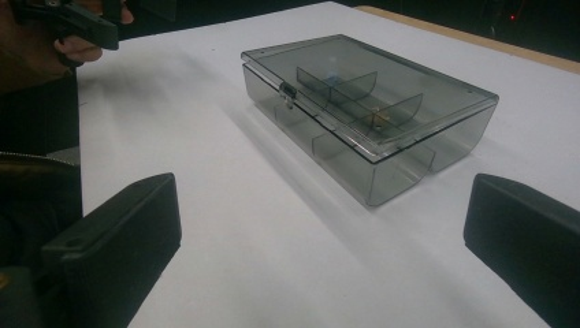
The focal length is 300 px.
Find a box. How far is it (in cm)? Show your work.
Pixel: (385, 119)
Opposite edges: (245, 77), (457, 159)
Size in pixels = √((457 - 245)² + (159 - 77)²) = 227 px
True size ≈ 19.5 cm
Distance from the camera = focal length × true size / size in pixels = 300 × 19.5 / 227 = 25.8 cm
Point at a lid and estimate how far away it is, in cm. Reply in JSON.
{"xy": [375, 97], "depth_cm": 30.9}
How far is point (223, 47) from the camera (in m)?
0.451
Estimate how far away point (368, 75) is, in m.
0.299
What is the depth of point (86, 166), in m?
0.246
